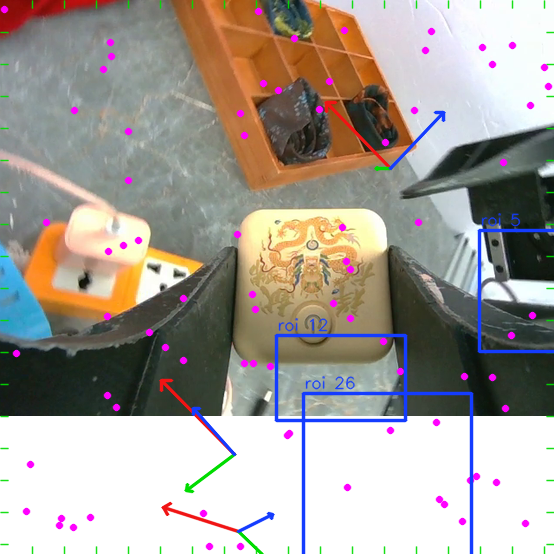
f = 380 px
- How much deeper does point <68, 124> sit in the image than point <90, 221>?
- about 93 millimeters
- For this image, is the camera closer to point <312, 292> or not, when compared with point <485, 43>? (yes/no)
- yes
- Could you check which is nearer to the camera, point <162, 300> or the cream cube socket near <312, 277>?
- point <162, 300>
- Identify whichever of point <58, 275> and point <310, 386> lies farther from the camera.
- point <310, 386>
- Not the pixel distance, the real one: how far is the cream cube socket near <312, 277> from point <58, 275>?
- about 179 millimeters
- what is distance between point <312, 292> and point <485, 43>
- about 611 millimeters
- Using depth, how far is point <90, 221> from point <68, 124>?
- about 133 millimeters
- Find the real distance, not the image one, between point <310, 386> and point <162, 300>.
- about 307 millimeters
